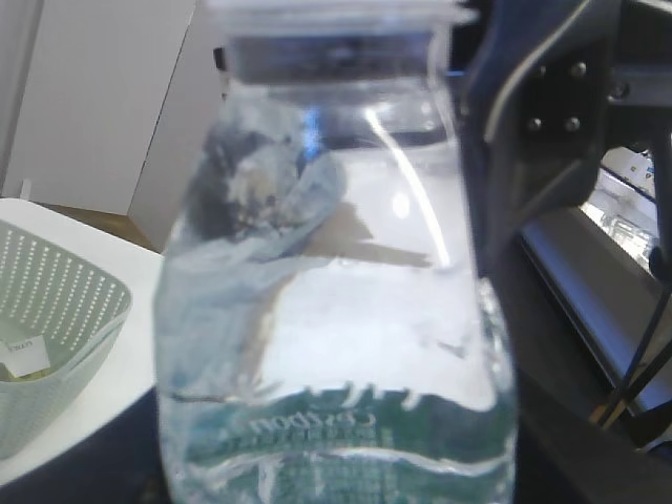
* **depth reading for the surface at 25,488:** 6 centimetres
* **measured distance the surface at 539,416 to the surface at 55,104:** 177 centimetres
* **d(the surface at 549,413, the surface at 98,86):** 175 centimetres
